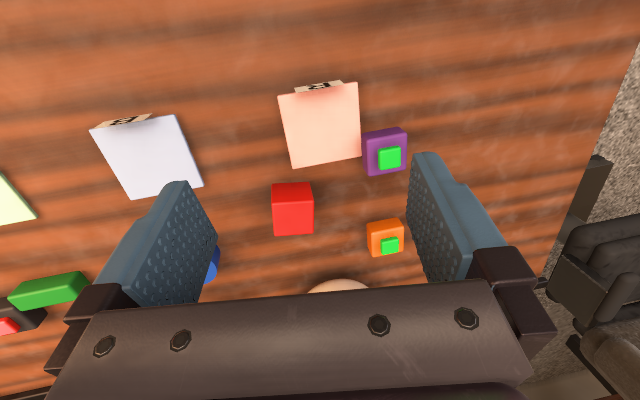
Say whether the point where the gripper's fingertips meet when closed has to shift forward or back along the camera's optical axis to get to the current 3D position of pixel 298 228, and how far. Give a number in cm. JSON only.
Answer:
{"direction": "forward", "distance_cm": 21.7}

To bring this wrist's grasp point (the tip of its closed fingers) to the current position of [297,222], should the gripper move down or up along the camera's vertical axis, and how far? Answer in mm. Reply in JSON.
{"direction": "down", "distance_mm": 28}

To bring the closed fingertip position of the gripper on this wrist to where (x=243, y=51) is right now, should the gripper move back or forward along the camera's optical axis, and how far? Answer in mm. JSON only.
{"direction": "forward", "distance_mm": 153}

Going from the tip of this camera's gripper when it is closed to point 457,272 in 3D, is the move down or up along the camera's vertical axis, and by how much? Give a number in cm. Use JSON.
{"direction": "down", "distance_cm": 2.1}

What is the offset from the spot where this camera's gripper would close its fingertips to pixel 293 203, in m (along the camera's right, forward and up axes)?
(-0.023, 0.197, -0.004)

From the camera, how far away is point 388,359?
0.178ft

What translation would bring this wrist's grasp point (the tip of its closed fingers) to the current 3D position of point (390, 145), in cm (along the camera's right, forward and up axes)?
(9.0, 20.1, 6.4)

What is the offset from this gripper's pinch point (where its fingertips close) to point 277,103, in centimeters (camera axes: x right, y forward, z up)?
(-4.0, 18.4, 10.7)

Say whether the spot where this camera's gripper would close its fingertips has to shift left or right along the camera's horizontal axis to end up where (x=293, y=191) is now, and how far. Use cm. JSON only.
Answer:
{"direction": "left", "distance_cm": 2.5}

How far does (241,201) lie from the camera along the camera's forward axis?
0.37m

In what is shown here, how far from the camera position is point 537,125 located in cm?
37.9

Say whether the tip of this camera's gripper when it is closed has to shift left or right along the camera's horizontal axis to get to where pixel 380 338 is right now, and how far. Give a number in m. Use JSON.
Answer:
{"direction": "right", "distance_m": 0.020}

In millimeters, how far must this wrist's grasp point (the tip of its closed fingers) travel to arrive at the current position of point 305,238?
298

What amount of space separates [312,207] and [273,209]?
0.150ft

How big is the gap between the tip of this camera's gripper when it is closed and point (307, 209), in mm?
205

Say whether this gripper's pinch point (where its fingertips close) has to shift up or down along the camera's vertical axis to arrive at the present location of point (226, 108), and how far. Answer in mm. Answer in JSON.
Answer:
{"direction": "up", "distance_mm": 100}

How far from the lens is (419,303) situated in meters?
0.06

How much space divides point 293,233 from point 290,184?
0.205 ft

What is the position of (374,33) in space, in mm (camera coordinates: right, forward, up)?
(56, 293, 172)
